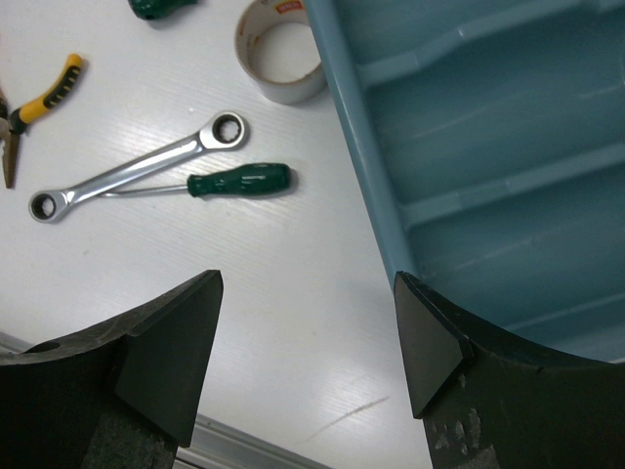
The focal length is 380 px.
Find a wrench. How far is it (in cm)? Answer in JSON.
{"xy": [49, 205], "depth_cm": 38.4}
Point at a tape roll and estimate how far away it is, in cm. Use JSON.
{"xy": [264, 15], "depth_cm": 34.3}
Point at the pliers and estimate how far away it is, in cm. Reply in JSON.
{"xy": [14, 124], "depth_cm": 37.3}
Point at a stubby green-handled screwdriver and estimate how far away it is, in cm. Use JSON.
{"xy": [257, 178], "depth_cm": 34.6}
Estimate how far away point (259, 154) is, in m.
0.37
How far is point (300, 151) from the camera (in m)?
0.37
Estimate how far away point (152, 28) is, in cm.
37.5
